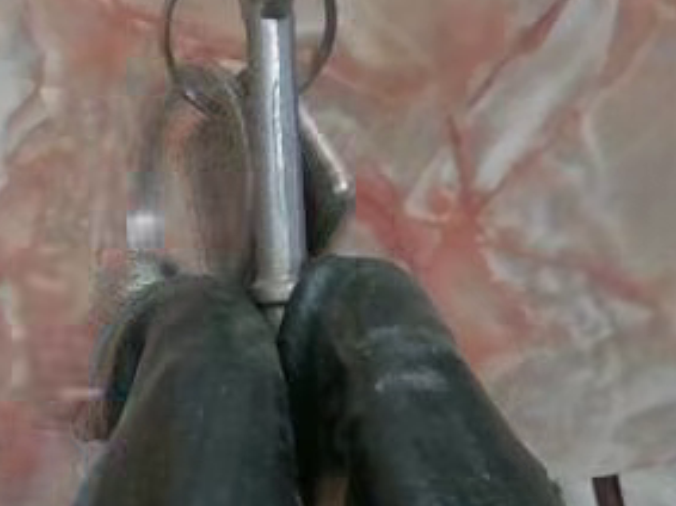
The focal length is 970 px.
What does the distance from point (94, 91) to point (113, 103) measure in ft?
0.034

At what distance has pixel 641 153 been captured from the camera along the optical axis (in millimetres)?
540

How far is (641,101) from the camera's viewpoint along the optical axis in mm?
520

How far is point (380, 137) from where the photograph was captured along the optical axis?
48.6cm

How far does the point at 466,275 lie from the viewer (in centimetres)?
55.4

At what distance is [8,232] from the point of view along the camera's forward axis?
0.455 m

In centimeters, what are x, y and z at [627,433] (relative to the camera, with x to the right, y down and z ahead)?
(19.8, 12.6, 68.0)

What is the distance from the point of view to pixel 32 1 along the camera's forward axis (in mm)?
399

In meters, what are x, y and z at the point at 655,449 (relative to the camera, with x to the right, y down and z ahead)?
(0.224, 0.142, 0.701)

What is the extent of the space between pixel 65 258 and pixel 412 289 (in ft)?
1.337

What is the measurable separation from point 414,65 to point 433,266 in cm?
12.1

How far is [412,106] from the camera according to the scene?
481 millimetres

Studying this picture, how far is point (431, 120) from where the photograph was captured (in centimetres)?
48.8

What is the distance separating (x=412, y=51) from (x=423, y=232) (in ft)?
0.344

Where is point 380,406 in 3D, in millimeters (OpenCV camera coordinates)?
(3, 11, 70)

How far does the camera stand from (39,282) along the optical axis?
0.476 m
